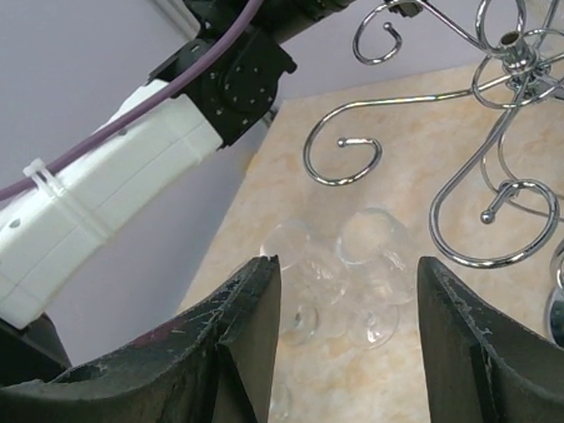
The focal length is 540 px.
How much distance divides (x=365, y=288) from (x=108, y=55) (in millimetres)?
541

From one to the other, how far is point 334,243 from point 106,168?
1.355ft

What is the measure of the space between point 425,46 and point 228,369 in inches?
31.35

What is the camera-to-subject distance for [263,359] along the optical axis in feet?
0.40

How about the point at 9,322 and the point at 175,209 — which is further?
the point at 175,209

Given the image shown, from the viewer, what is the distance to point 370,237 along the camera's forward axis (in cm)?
70.2

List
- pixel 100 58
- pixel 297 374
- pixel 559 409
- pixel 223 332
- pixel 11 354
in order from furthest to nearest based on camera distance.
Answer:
pixel 100 58, pixel 297 374, pixel 11 354, pixel 223 332, pixel 559 409

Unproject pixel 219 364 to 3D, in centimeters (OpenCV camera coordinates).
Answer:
(-0.9, 2.4, 8.7)

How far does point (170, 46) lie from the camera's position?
3.134 ft

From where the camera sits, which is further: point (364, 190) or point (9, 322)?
point (364, 190)

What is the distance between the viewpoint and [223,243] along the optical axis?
0.92m

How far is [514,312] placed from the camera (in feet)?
1.74

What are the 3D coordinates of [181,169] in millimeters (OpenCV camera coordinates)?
(-71, -31, 405)

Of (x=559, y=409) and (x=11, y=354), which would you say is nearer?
(x=559, y=409)

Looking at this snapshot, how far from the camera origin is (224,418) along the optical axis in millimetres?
90

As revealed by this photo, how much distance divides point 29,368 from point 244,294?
1.011 ft

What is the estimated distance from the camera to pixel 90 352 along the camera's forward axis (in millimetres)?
849

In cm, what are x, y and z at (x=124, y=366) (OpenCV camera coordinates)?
(-2.2, 2.2, 8.1)

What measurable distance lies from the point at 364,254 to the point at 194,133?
357 mm

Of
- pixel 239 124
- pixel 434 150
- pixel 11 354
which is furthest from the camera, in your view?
pixel 434 150

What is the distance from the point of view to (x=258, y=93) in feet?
1.34

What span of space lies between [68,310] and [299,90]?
53.4 centimetres

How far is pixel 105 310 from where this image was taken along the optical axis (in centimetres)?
86.7
